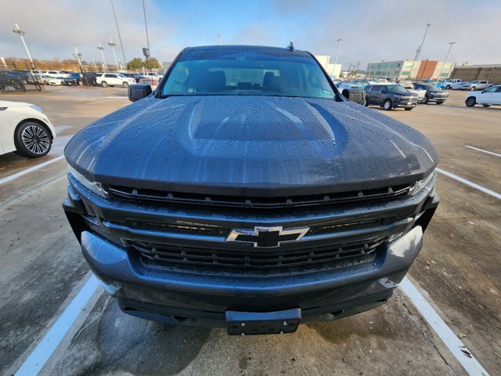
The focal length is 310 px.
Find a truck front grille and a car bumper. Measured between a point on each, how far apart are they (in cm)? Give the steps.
Truck front grille: at (259, 257), depth ≈ 165.1 cm
Car bumper: at (239, 288), depth ≈ 162.6 cm
Offset in the image plane ≈ 19.0 cm
Depth offset = 165.1 − 162.6 = 2.5 cm
Straight-line distance = √(offset in the image plane² + depth offset²) = √(19.0² + 2.5²) = 19.2 cm
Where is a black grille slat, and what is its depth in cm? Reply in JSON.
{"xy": [255, 200], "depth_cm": 153.3}
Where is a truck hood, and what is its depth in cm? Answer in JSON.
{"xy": [249, 146], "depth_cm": 161.0}
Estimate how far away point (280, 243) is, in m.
1.566
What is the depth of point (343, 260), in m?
1.803
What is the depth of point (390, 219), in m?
1.736
